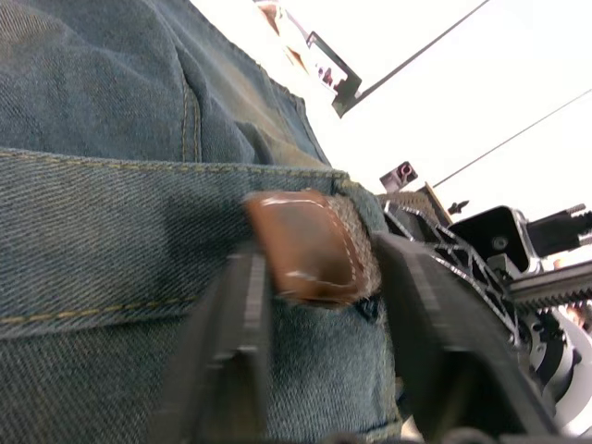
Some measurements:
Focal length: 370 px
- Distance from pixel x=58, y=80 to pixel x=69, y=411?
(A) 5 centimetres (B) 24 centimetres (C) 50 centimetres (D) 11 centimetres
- (D) 11 centimetres
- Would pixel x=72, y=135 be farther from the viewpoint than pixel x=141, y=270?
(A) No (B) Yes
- (B) Yes
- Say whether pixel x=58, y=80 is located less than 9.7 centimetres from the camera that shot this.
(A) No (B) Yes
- (A) No
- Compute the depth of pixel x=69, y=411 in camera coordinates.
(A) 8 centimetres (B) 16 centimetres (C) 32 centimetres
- (A) 8 centimetres
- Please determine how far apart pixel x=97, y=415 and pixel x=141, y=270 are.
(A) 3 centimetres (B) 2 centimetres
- (A) 3 centimetres
